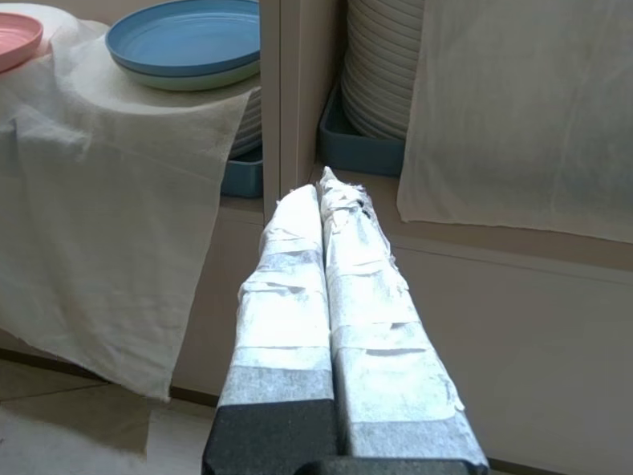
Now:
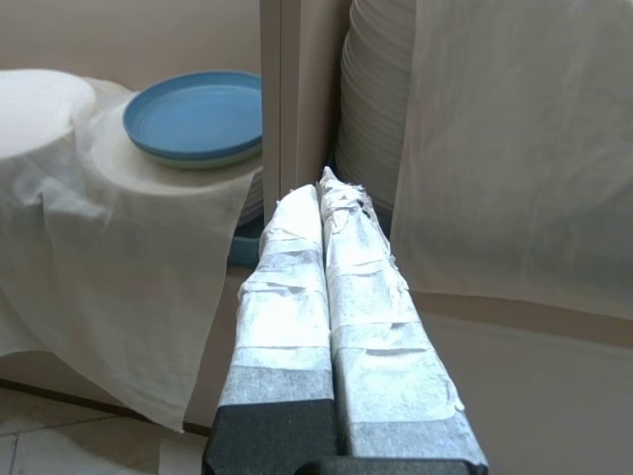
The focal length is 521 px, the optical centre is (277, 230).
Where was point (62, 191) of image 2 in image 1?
[37, 118]
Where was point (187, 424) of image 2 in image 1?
[174, 389]
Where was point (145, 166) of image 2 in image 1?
[130, 89]
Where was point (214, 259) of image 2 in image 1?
[206, 186]
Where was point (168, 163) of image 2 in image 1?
[157, 84]
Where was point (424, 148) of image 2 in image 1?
[443, 53]
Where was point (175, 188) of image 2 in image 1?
[163, 108]
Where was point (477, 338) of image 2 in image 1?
[503, 273]
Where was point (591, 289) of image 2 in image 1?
[631, 217]
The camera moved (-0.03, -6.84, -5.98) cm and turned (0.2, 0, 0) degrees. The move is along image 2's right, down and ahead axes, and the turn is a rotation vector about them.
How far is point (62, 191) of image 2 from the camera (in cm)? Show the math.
Match in image 1: (37, 118)
Lens distortion: small
With the camera's turn undone = (37, 118) rotated by (-0.2, 0, 0) degrees = (37, 120)
Parallax in y = 120 - 191 = -71 px
Pixels from centre = 120 - 230 = -110 px
Depth = (focal length · move down - pixels from centre · move ahead) / parallax = (521 · (-6.84) - (-110) · (-5.98)) / (-71) = (-3563.64 - 657.8) / (-71) = -4221.44 / (-71) = 59.5 cm
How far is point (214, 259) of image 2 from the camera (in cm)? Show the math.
Match in image 1: (206, 186)
Lens distortion: small
With the camera's turn undone = (206, 186) rotated by (-0.2, 0, 0) degrees = (206, 188)
Parallax in y = 188 - 259 = -71 px
Pixels from centre = 188 - 230 = -42 px
Depth = (focal length · move down - pixels from centre · move ahead) / parallax = (521 · (-6.84) - (-42) · (-5.98)) / (-71) = (-3563.64 - 251.16) / (-71) = -3814.8 / (-71) = 53.7 cm
